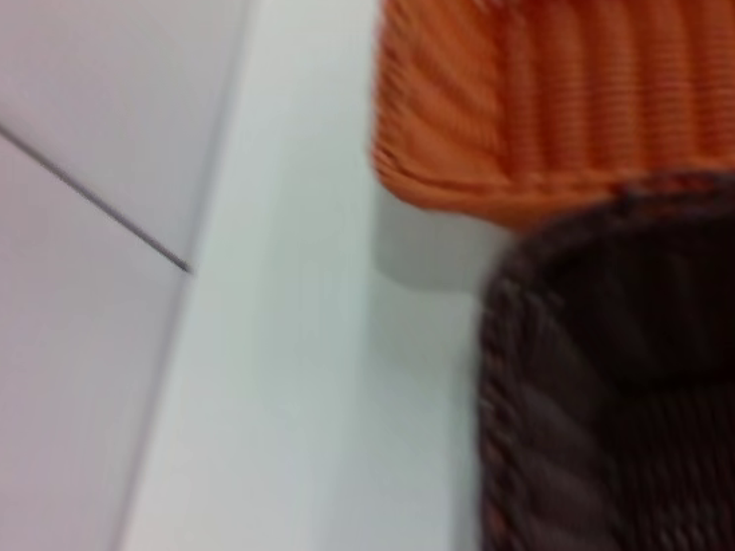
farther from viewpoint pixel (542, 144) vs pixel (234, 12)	Pixel (234, 12)
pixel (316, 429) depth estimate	464 millimetres
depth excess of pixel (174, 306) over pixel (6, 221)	122 millimetres
